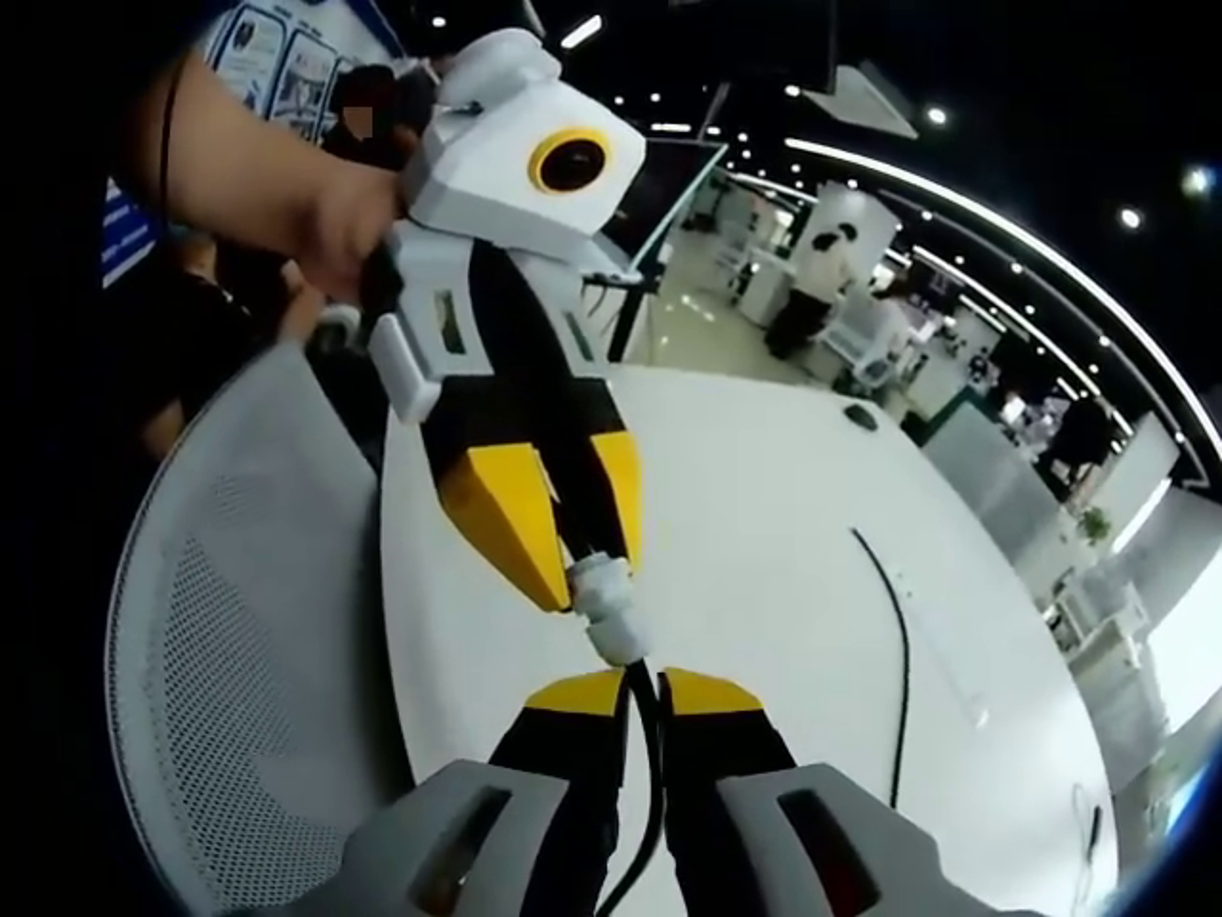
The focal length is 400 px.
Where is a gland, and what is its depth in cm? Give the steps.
Position in the image: (606, 604)
Opposite edges: (583, 617), (636, 602)
Size in the image = √((636 − 583)² + (617 − 602)²) = 55 px
Physical size ≈ 1.5 cm
Depth = focal length × physical size / size in the image = 400 × 1.5 / 55 = 10.9 cm
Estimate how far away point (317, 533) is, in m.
0.231
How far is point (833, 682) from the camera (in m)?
0.326
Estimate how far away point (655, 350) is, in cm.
268.9
